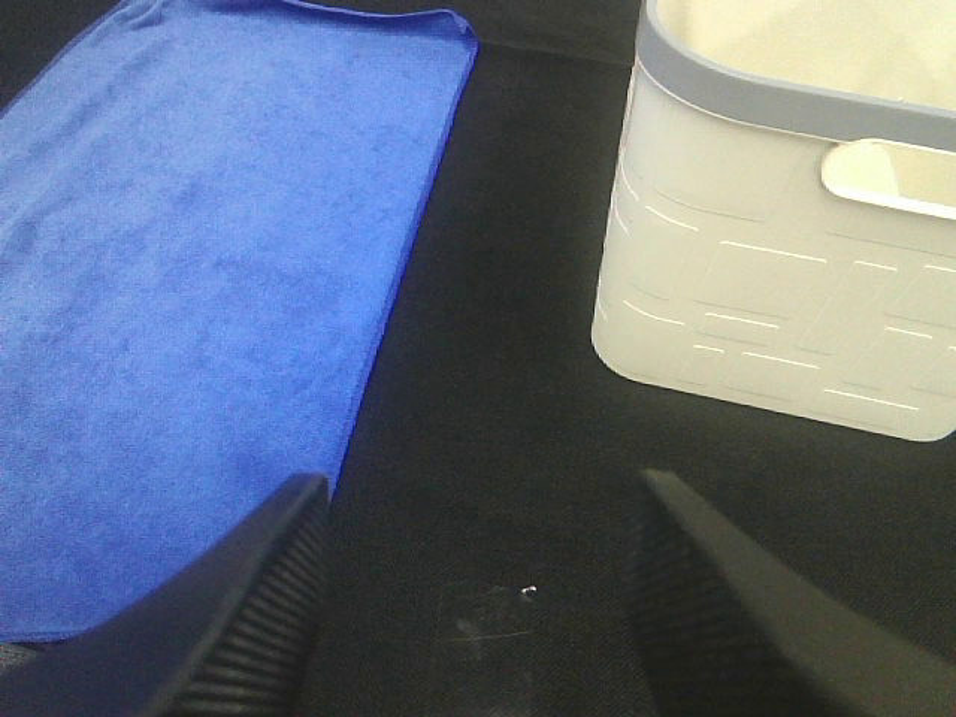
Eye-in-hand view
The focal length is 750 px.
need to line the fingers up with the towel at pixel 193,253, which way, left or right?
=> Confirmed: left.
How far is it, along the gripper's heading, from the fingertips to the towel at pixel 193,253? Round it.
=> 37 centimeters along the approach axis.
